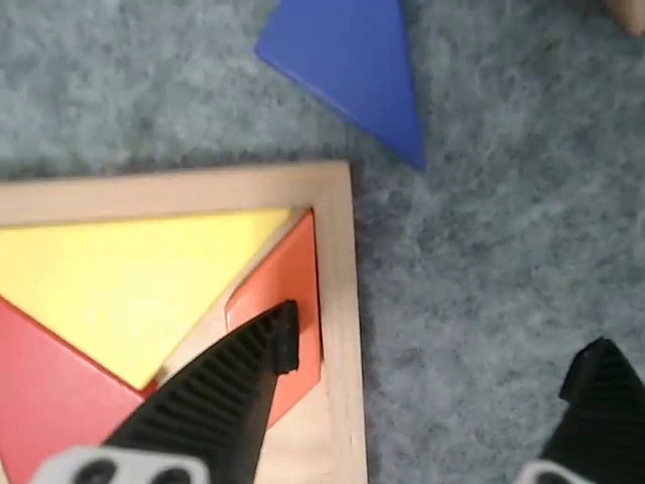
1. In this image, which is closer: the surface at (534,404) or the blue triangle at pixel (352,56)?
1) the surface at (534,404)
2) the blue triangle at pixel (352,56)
2
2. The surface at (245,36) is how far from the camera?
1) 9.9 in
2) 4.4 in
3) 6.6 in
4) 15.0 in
2
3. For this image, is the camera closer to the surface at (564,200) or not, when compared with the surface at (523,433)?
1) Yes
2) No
1
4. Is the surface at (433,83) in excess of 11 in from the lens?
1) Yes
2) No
2
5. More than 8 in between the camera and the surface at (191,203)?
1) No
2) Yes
1
